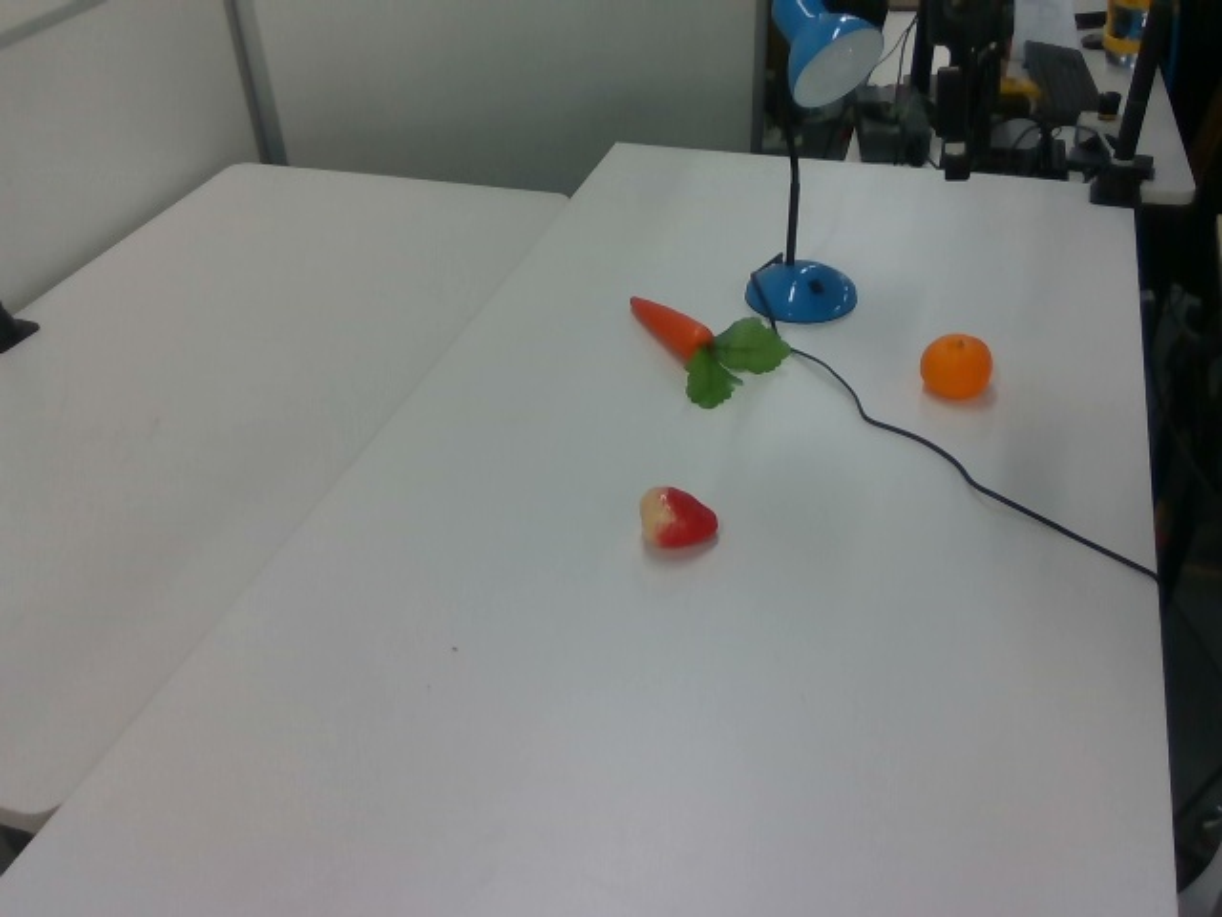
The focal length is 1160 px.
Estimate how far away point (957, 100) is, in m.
0.997
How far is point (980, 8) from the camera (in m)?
0.988
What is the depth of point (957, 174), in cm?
104.3
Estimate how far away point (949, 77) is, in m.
0.993
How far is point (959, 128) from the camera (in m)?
1.005
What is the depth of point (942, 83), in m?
0.997
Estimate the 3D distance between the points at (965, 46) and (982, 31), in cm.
1.8
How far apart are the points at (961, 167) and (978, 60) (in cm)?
9.3
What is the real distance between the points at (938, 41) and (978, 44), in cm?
3.5
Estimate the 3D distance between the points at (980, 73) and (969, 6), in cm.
6.1
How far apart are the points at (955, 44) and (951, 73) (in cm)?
3.5
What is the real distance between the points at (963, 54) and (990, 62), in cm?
5.1
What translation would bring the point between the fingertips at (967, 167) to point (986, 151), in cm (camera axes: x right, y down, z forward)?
2.6, -2.1, 2.6
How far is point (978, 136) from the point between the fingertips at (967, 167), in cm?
4.6
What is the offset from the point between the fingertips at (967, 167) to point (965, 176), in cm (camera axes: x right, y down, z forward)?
-1.5, 1.9, -4.2
